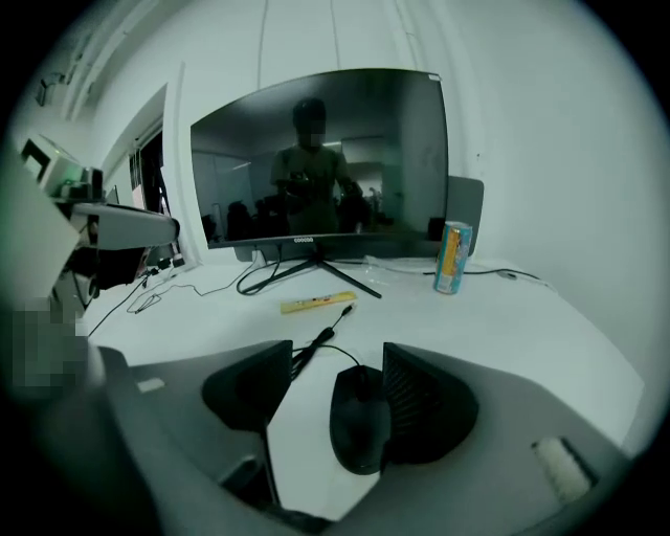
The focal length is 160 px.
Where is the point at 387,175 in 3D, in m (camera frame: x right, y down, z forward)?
(0.097, -0.171, 0.270)

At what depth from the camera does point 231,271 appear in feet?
1.588

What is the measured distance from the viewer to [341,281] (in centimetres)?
38.1

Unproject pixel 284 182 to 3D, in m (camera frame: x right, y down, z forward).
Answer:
(-0.110, -0.172, 0.299)

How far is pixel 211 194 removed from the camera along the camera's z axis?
323 millimetres

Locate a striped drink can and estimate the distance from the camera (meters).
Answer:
(452, 257), 0.255 meters

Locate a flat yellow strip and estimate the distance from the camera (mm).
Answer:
(314, 303), 302 mm

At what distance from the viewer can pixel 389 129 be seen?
0.761ft

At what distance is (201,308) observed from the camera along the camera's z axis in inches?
11.86

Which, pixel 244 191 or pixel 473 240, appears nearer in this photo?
pixel 244 191

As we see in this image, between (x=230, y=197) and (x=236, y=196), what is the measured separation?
0.017 m

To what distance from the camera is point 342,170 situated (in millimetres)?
277

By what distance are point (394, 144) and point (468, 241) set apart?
0.737ft

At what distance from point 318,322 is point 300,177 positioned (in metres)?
0.282

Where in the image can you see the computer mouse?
(361,420)

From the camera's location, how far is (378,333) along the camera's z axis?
0.230m

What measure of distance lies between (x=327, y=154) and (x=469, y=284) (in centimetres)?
43.1

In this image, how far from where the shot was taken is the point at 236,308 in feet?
0.994

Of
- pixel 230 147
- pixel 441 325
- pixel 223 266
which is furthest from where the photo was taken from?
pixel 223 266

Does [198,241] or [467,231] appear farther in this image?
[198,241]
